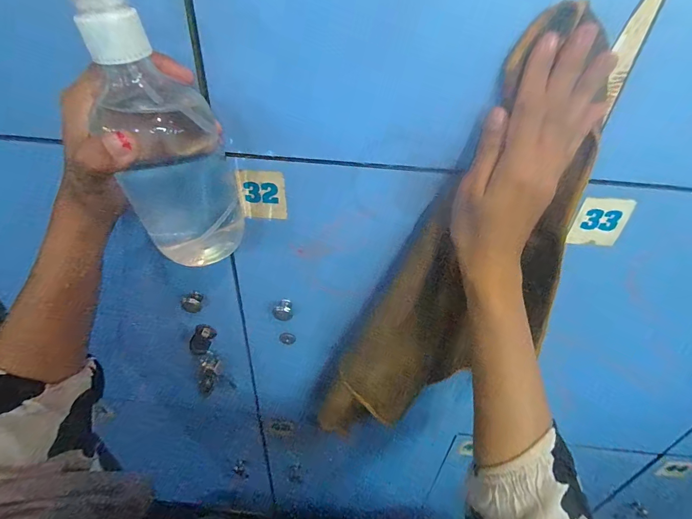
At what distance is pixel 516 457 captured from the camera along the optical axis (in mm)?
269

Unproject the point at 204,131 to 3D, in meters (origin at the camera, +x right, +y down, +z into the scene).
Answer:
(-0.095, -0.087, 0.239)

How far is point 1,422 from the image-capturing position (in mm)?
246

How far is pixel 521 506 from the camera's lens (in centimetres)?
26.0

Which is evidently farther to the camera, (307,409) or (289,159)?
(307,409)

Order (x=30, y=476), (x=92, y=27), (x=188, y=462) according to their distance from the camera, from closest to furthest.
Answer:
(x=92, y=27), (x=30, y=476), (x=188, y=462)

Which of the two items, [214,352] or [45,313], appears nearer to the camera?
[45,313]

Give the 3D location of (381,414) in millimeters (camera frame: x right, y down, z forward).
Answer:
(41, 182, 416)

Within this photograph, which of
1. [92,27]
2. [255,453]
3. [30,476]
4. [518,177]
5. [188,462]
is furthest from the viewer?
[255,453]

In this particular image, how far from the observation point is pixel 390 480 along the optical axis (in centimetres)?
46.8

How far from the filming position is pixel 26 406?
0.829ft

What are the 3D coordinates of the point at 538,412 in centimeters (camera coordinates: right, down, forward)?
(14.8, 11.8, 27.2)

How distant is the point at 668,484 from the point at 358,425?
0.505m

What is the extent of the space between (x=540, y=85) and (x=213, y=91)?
0.754ft

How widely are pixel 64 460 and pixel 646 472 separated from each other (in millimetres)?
759

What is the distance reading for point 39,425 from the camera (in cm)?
26.1

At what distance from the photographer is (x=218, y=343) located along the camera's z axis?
1.403 ft

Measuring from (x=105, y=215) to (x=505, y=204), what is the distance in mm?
289

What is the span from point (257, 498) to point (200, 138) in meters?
0.431

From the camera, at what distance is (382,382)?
0.389 metres

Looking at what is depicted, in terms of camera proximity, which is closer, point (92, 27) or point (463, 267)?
point (92, 27)

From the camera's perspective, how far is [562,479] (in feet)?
0.844

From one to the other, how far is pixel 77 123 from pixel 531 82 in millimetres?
289
